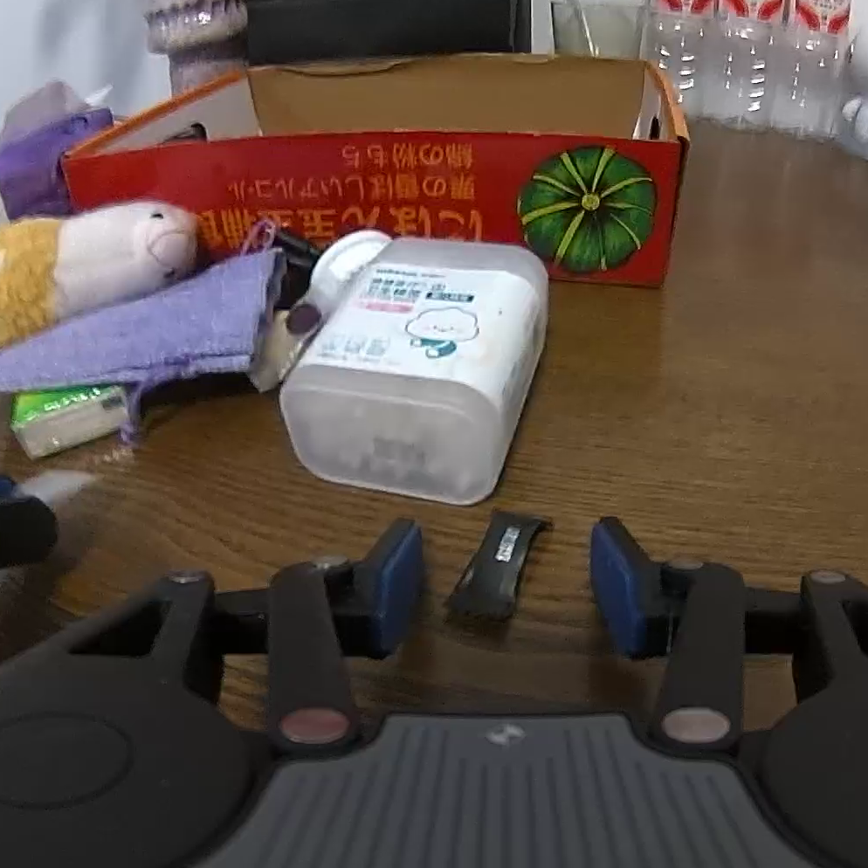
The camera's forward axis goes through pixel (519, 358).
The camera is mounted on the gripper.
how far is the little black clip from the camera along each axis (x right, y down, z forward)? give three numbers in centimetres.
(-0.2, 4.6, 16.0)
